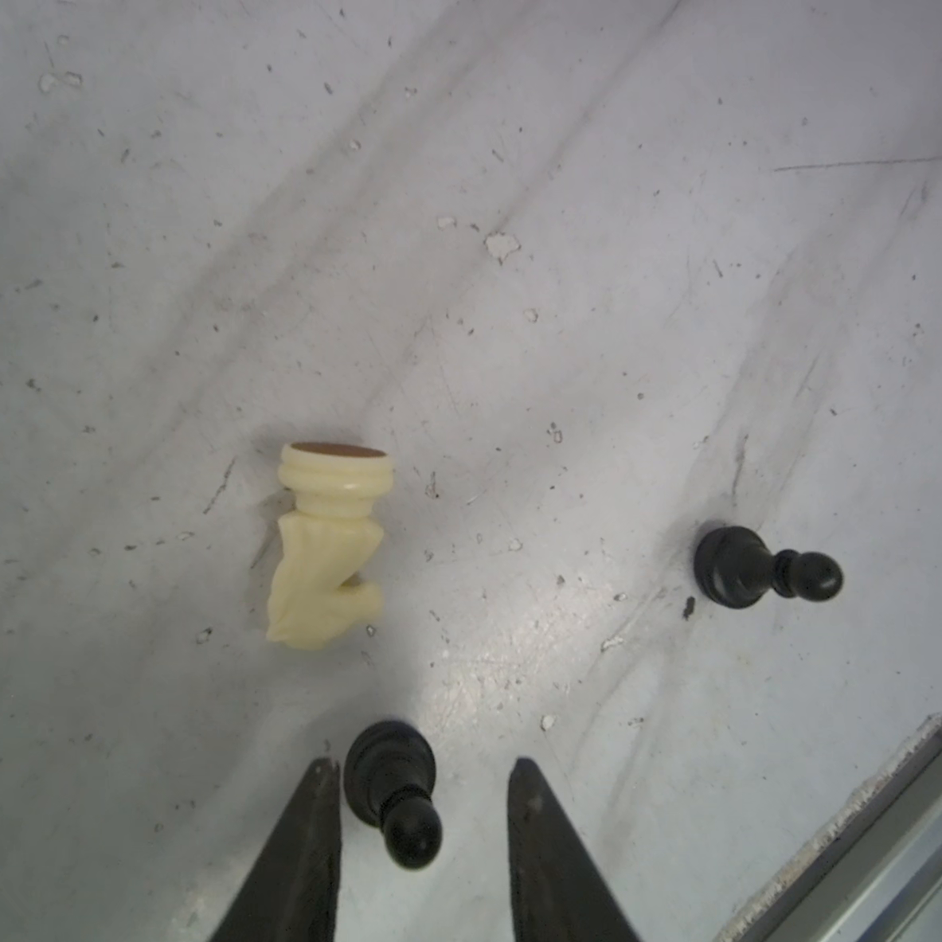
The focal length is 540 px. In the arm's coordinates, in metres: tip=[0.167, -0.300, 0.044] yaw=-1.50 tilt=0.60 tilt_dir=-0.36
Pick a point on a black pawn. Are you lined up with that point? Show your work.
Black pawn: at (388, 767)
Where the gripper would land if it went straight down: (383, 733)
Offset right in the image: about 0.001 m
Offset up in the image: about -0.005 m
Image right, in the arm's axes = (cos(yaw), sin(yaw)) = (cos(-1.50), sin(-1.50)) = (0.071, -0.997)
Image up, in the arm's axes = (-sin(yaw), cos(yaw)) = (0.997, 0.071)
Move = offset right * image right + offset up * image up = 0.001 * (0.071, -0.997) + (-0.005) * (0.997, 0.071) = (-0.005, -0.001) m
New position = tip + move = (0.167, -0.300) + (-0.005, -0.001) = (0.162, -0.301) m
Length of the move = sqrt((-0.005)^2 + (-0.001)^2) = 0.005 m
Lined up (within 0.02 m)? 0.005 < 0.02, so yes
